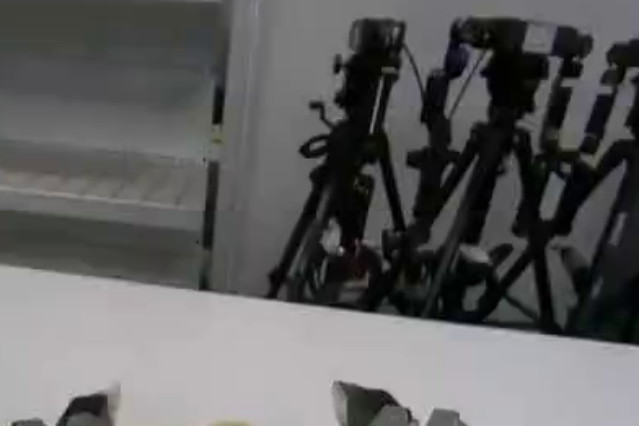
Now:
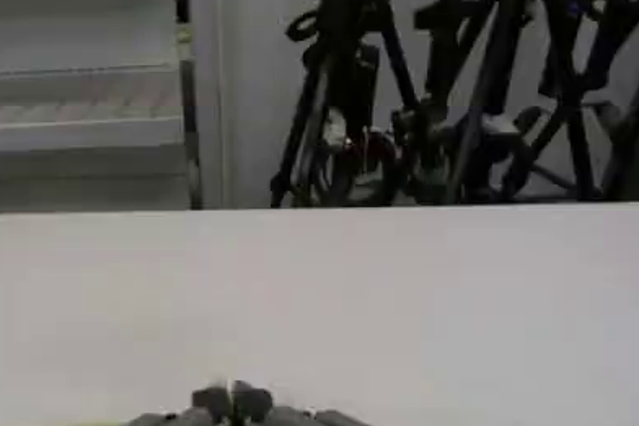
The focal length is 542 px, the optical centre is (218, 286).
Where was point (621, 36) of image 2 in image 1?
[583, 195]
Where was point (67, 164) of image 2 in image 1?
[88, 231]
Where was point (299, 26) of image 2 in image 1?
[311, 146]
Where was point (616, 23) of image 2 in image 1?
[578, 185]
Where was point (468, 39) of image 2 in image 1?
[451, 181]
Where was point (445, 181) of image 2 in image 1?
[425, 297]
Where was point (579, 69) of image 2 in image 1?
[547, 217]
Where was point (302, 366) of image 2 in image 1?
[278, 409]
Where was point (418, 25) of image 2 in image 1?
[409, 163]
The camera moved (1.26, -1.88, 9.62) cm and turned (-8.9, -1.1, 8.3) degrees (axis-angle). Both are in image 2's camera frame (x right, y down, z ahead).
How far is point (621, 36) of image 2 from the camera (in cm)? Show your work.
Same point in image 1: (583, 195)
Lens distortion: too large to triangulate
Depth by eye: about 94.4 cm
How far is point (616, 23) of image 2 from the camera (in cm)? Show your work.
Same point in image 1: (578, 185)
Lens distortion: too large to triangulate
Depth by eye: about 94.4 cm
